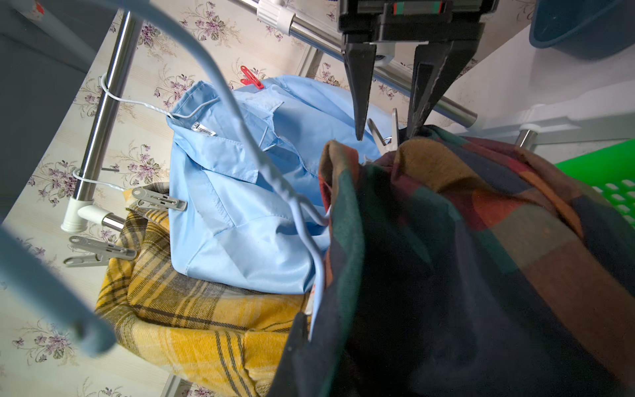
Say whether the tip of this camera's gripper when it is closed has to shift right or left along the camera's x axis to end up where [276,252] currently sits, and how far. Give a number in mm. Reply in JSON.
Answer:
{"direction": "left", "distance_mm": 42}

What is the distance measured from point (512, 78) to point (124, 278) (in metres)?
0.61

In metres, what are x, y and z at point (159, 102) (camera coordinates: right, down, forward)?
(-0.443, -0.251, 0.637)

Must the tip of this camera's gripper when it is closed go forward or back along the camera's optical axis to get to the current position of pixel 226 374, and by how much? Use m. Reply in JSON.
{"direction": "forward", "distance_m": 0.088}

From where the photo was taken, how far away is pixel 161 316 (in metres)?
0.20

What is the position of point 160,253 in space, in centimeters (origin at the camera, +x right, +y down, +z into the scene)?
(-17.5, 6.2, 25.3)

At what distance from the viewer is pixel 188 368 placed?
181 millimetres

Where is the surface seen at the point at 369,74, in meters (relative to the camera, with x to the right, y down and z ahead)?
(0.041, -0.084, 0.164)

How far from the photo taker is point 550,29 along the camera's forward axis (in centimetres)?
28.3

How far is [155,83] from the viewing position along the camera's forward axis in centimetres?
64.0

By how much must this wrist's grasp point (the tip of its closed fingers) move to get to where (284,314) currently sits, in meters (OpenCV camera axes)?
(-0.033, 0.075, 0.156)

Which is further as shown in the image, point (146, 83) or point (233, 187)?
point (146, 83)

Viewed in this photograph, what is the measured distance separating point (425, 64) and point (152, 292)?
0.31 metres

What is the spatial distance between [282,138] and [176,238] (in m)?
0.19

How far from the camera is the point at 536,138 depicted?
0.28 metres

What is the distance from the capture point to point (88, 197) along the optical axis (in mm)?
334

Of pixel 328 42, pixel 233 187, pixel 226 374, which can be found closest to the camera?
pixel 226 374

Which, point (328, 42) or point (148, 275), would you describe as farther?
point (328, 42)

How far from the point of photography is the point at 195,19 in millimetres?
658

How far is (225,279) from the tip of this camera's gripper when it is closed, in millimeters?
173

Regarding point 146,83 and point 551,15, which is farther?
point 146,83

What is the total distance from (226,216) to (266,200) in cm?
4.9

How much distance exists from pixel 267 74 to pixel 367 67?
605mm

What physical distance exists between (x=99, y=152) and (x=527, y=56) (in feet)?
2.27

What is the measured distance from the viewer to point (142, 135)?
0.62 meters

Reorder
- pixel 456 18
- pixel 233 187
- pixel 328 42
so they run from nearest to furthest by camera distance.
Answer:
pixel 456 18
pixel 233 187
pixel 328 42

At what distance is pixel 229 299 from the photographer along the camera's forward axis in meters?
0.23
